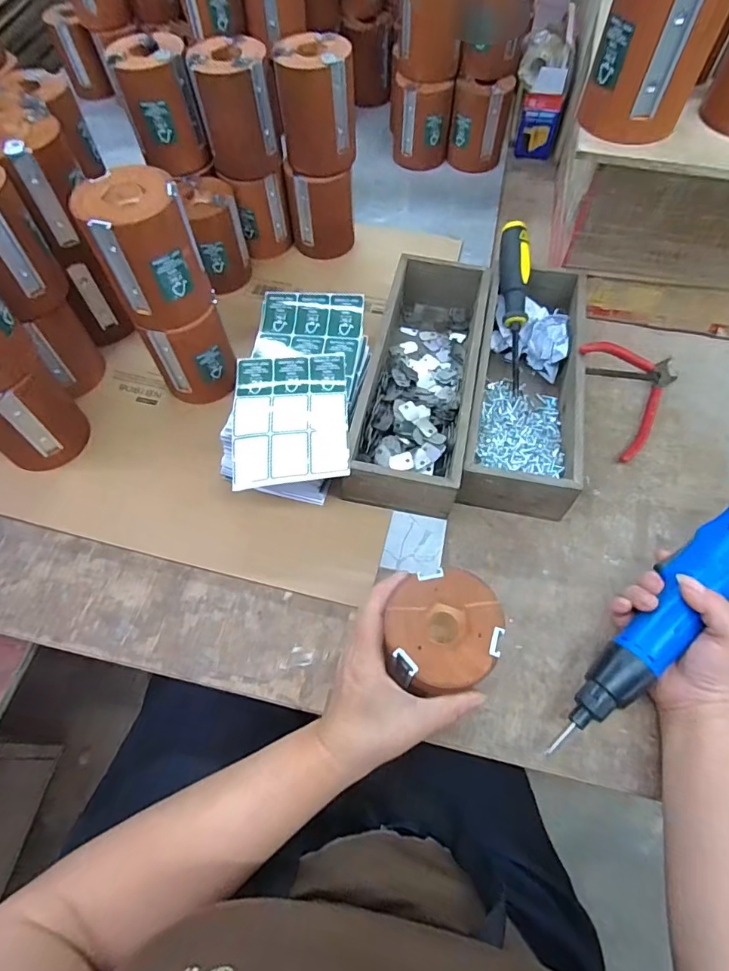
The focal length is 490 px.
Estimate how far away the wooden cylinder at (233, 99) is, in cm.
52.4
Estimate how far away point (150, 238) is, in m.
0.380
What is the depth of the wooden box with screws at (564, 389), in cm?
49.9
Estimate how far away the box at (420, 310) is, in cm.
50.1
